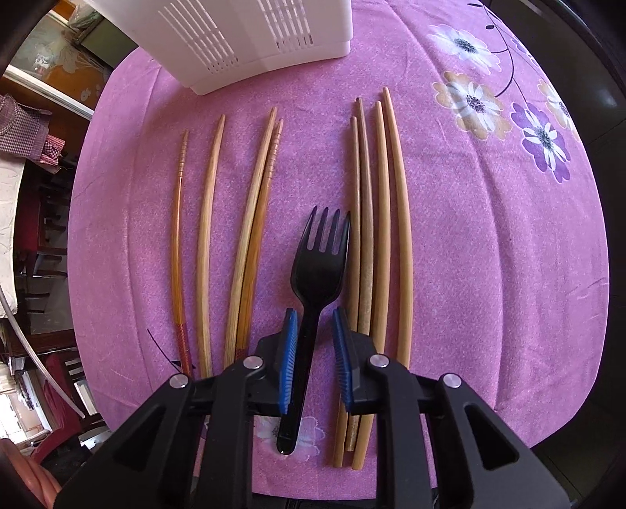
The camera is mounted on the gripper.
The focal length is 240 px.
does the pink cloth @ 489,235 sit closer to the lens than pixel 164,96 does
yes
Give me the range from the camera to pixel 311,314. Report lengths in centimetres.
12.0
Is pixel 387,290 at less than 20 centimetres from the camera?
yes
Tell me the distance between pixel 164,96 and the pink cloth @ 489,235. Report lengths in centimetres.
29.3
